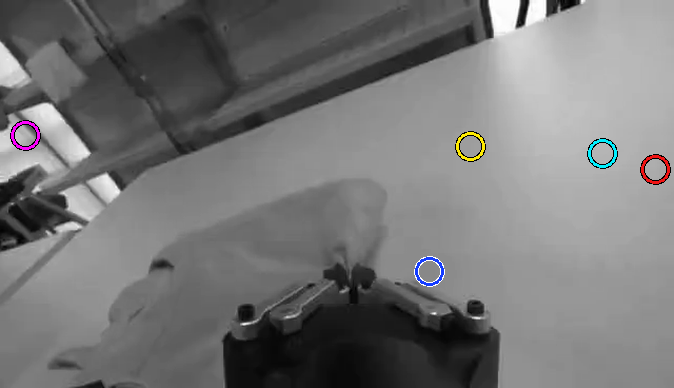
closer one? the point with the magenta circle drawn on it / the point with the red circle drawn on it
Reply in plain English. Out of the point with the magenta circle drawn on it and the point with the red circle drawn on it, closest to the camera is the point with the red circle drawn on it.
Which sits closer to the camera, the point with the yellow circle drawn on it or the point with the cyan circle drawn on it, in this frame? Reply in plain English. The nearer to the camera, of the point with the yellow circle drawn on it and the point with the cyan circle drawn on it, is the point with the cyan circle drawn on it.
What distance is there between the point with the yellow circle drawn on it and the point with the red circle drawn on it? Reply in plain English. The point with the yellow circle drawn on it and the point with the red circle drawn on it sit about 13.1 cm from each other.
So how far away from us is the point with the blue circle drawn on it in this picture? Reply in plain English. The point with the blue circle drawn on it is at a depth of 22.8 cm.
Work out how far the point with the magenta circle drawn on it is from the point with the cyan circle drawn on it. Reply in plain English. The point with the cyan circle drawn on it lies at a distance from the point with the magenta circle drawn on it of about 296.4 cm.
